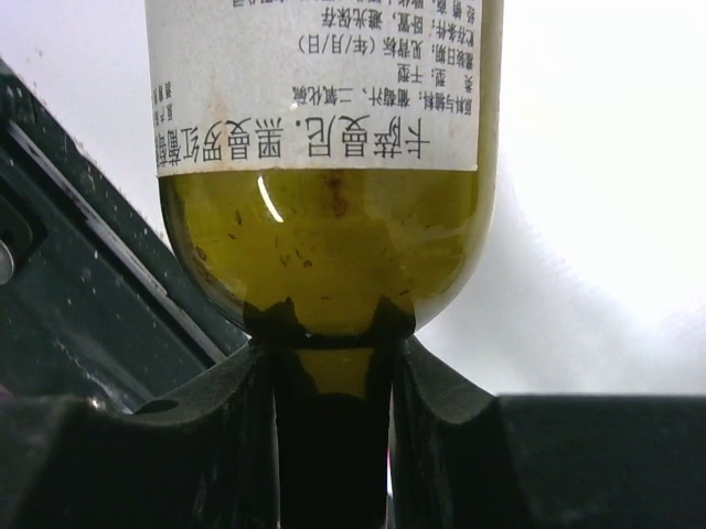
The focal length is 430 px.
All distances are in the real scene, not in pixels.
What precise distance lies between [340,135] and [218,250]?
0.033m

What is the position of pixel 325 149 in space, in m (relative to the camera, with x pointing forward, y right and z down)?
(0.077, -0.005, -0.021)

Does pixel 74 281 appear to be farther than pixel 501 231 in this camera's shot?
Yes

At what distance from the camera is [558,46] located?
158 millimetres

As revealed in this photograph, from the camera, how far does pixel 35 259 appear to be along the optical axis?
231 mm

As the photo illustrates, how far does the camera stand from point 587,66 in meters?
0.158

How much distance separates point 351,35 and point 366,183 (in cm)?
2.6

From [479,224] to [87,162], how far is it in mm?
200

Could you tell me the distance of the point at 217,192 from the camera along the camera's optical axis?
0.272ft

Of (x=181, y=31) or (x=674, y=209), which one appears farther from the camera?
(x=674, y=209)

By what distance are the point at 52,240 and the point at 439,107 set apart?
22.8cm

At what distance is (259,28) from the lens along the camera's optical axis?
0.244 ft

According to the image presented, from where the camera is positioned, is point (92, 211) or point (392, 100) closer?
point (392, 100)

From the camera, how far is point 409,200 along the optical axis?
0.084 meters

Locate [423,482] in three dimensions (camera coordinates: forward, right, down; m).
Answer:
(0.068, 0.011, 0.034)

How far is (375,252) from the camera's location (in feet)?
0.276

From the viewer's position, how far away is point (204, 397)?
0.081m

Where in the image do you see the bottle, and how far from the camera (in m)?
[321,220], 0.080 m
